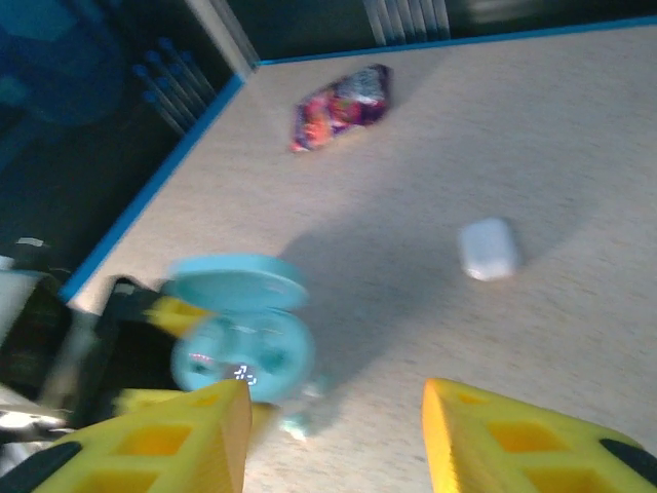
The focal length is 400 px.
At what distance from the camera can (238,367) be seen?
0.559 feet

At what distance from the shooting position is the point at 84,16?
60.8 centimetres

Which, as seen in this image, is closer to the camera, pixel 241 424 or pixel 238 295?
pixel 241 424

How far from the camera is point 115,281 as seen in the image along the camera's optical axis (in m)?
0.223

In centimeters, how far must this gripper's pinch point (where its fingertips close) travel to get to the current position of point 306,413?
28.3

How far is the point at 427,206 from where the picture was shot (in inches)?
16.83

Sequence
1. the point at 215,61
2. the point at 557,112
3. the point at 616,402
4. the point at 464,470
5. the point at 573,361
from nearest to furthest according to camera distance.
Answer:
the point at 464,470 → the point at 616,402 → the point at 573,361 → the point at 557,112 → the point at 215,61

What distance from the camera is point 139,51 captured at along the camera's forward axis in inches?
26.79

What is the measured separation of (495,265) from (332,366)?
17.0 cm

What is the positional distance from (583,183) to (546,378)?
18.9 cm

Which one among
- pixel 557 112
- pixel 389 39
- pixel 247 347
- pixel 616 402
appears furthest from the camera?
pixel 389 39

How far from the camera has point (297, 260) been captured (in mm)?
461

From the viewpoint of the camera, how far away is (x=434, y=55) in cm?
57.6

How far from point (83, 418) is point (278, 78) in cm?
68.8

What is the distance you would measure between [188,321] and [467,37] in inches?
23.36

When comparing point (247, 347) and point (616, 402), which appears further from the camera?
point (616, 402)

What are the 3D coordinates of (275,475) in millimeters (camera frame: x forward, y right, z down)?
(335, -46, 188)

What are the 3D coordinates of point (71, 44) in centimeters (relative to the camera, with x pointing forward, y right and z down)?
(60.1, -39.1, -31.2)

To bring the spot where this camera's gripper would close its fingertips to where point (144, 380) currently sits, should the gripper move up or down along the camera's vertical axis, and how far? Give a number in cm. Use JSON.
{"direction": "down", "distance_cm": 3.3}

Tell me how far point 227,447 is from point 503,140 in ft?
1.460

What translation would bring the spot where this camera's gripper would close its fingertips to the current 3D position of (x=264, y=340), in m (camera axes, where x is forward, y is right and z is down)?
(0.082, -0.030, 0.005)

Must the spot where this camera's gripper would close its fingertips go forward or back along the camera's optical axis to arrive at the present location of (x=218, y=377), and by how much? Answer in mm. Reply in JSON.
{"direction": "forward", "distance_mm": 77}

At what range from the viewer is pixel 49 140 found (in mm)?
602

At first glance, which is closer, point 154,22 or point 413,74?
point 413,74

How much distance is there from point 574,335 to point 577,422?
0.902 feet

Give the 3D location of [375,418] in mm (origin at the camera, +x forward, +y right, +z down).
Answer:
(327, 37, 137)

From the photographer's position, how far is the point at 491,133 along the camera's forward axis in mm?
448
